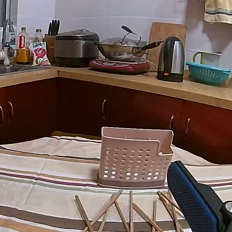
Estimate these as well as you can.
Of the striped tablecloth at pixel [23, 211] and the countertop at pixel [149, 88], which sits deeper in the scene?
Answer:
the countertop
Of the pink perforated utensil holder at pixel [134, 158] and the surface at [13, 7], which sits deeper in the scene?
Answer:
the surface at [13, 7]
Of the surface at [143, 46] and the surface at [188, 71], which sits deeper in the scene?
Answer:
the surface at [188, 71]
Of the surface at [193, 129] and the surface at [214, 178], which sits deeper in the scene?
Answer:
the surface at [193, 129]
Work out how far the striped tablecloth at pixel [23, 211] is from the surface at [13, 7]. In inches, please.
Answer:
~63 inches
Tell me the distance from the viewpoint to the surface at [43, 107]. In inches, please.
Answer:
~44 inches
